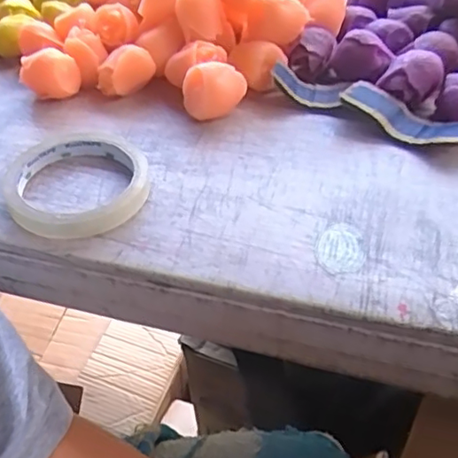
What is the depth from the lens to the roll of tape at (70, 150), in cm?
37.2
